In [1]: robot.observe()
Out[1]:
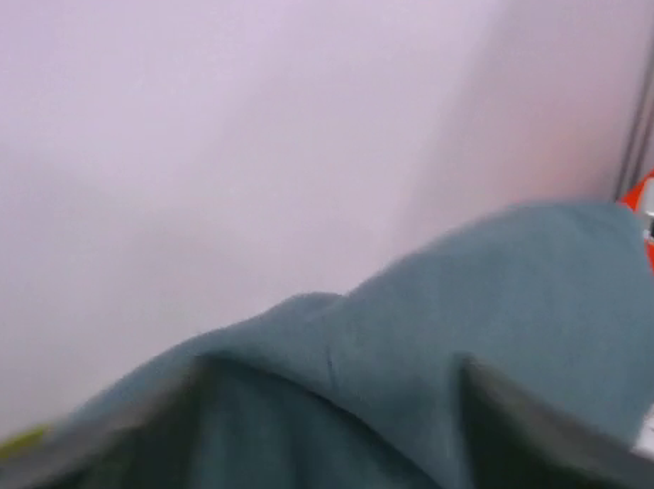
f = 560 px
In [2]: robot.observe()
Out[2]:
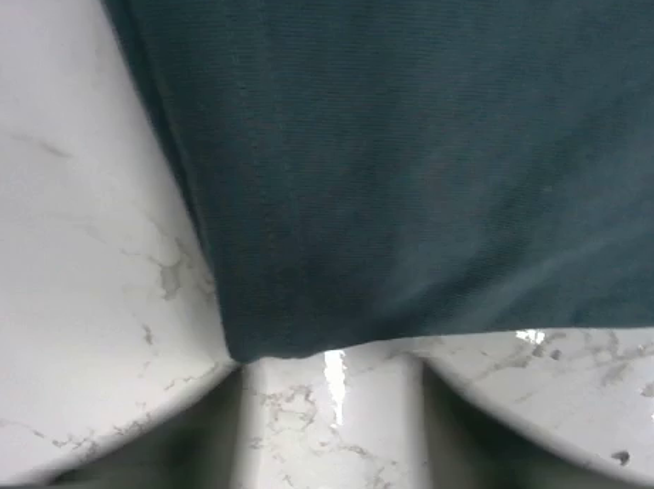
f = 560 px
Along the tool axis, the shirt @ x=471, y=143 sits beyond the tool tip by 14 millimetres.
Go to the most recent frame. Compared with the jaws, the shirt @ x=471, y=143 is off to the right.
